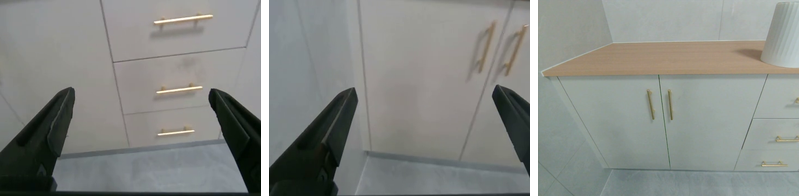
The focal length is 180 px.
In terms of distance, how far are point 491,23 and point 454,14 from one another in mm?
105

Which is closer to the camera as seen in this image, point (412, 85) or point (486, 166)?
point (412, 85)

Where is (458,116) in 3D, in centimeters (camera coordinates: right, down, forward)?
(22.1, 7.0, 66.6)

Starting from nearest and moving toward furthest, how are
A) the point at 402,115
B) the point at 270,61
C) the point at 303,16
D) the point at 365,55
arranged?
1. the point at 270,61
2. the point at 303,16
3. the point at 365,55
4. the point at 402,115

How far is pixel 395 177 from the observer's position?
837mm

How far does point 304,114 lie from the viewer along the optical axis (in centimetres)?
36.8

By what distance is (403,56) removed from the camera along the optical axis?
1.817 feet

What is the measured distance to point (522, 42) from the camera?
0.492m

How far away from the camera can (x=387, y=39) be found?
52.9 centimetres

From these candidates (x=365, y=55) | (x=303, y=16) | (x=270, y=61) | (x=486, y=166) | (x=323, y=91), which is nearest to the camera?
(x=270, y=61)

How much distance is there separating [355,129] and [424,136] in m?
0.272

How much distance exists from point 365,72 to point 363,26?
0.142 metres

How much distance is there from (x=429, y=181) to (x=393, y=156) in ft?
0.691

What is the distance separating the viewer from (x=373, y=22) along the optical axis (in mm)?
507

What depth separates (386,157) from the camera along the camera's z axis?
90.4 centimetres

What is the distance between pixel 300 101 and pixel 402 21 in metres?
0.323

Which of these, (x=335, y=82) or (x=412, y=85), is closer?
(x=335, y=82)

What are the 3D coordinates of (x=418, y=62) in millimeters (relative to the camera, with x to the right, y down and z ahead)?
(59, -109, 560)

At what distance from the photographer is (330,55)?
1.421 ft

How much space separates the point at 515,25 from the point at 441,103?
1.062ft

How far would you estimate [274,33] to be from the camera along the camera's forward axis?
0.927 ft

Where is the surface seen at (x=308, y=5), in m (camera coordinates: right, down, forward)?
(-0.167, -0.169, 0.345)
